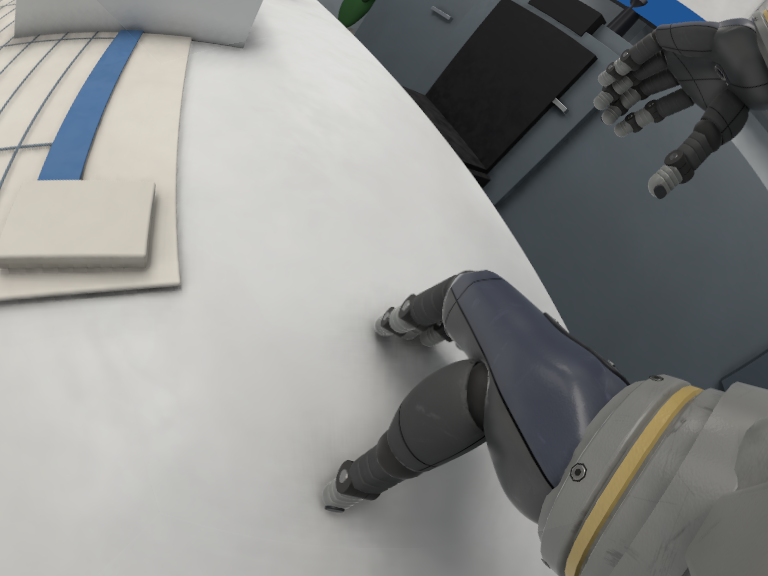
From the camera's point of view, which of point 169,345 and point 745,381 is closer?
point 169,345

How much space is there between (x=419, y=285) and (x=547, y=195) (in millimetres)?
982

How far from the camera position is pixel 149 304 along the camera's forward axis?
0.15 meters

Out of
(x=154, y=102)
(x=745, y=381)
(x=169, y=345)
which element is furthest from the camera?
(x=745, y=381)

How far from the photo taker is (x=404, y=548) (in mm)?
146

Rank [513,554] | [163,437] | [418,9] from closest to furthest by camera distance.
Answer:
1. [163,437]
2. [513,554]
3. [418,9]

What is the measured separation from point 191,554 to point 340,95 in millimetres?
500

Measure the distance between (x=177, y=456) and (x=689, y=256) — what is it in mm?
1133

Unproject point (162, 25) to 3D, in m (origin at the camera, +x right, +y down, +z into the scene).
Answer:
(-0.292, -0.346, 0.269)

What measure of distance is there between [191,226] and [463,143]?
1.20m

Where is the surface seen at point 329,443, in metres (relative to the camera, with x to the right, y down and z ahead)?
(-0.029, 0.084, 0.164)

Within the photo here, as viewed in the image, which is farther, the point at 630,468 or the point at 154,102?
the point at 154,102

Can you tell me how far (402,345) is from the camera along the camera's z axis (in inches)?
8.98

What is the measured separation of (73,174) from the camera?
5.54 inches

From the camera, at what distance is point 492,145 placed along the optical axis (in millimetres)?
1108

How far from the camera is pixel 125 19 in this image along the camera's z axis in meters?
0.23

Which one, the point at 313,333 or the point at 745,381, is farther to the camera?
the point at 745,381

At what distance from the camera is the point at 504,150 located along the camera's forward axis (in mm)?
1072

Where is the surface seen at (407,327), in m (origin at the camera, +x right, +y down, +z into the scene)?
(0.013, 0.022, 0.186)

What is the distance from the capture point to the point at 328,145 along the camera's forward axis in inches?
12.56

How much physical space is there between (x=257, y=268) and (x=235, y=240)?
0.03 meters

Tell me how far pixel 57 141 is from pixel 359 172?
0.28m

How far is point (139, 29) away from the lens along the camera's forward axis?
0.25 m
